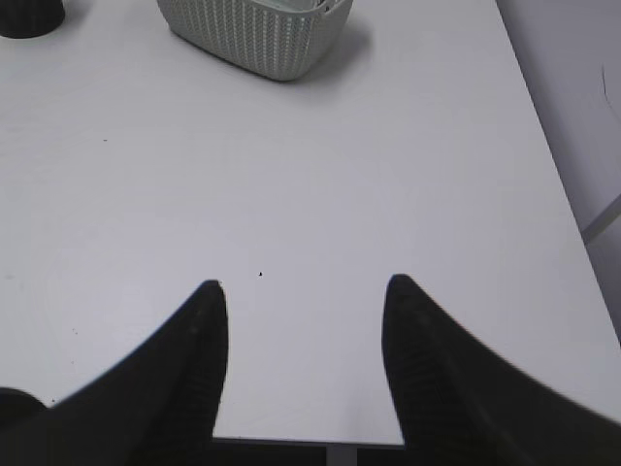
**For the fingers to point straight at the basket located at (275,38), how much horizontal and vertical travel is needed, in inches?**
Left by 0.9 inches / up by 1.5 inches

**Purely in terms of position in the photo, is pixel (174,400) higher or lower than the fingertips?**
Lower

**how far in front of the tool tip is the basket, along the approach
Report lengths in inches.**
15.0 inches

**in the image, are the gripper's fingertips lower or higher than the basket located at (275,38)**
Lower

